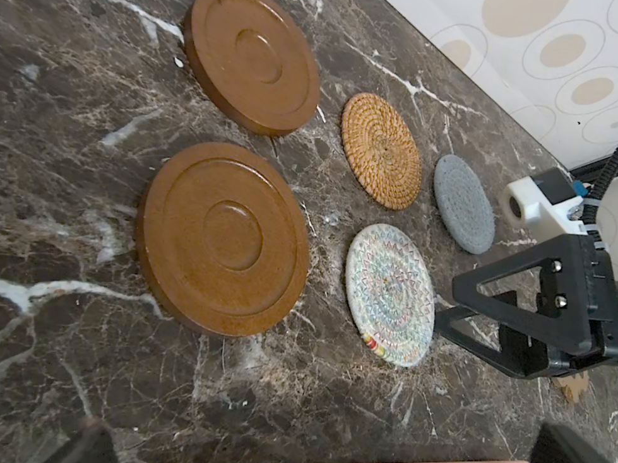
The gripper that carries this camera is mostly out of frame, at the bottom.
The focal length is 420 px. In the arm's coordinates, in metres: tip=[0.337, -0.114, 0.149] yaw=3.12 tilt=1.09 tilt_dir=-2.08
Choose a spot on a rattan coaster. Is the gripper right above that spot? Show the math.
Rattan coaster: at (379, 142)
Where the gripper would land: (108, 439)
Error right in the image ≈ 0.186 m
Error up in the image ≈ 0.221 m
Image right, in the arm's axes = (cos(yaw), sin(yaw)) = (cos(3.12), sin(3.12)) = (-1.000, 0.022)
Image up, in the arm's axes = (-sin(yaw), cos(yaw)) = (-0.022, -1.000)
Move = error right · image right + error up · image up = 0.186 · (-1.000, 0.022) + 0.221 · (-0.022, -1.000) = (-0.191, -0.217) m
Target = tip + move = (0.337, -0.114) + (-0.191, -0.217) = (0.146, -0.331) m
Length of the move = √((-0.191)² + (-0.217)²) = 0.289 m
Lined up (within 0.02 m)? 0.289 ≥ 0.02, so no
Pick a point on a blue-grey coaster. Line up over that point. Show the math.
Blue-grey coaster: at (463, 203)
Where the gripper would land: (108, 439)
Error right in the image ≈ 0.321 m
Error up in the image ≈ 0.206 m
Image right, in the arm's axes = (cos(yaw), sin(yaw)) = (cos(3.12), sin(3.12)) = (-1.000, 0.022)
Image up, in the arm's axes = (-sin(yaw), cos(yaw)) = (-0.022, -1.000)
Move = error right · image right + error up · image up = 0.321 · (-1.000, 0.022) + 0.206 · (-0.022, -1.000) = (-0.326, -0.199) m
Target = tip + move = (0.337, -0.114) + (-0.326, -0.199) = (0.011, -0.313) m
Length of the move = √((-0.326)² + (-0.199)²) = 0.382 m
Lined up to begin with (within 0.02 m)? 0.382 ≥ 0.02, so no
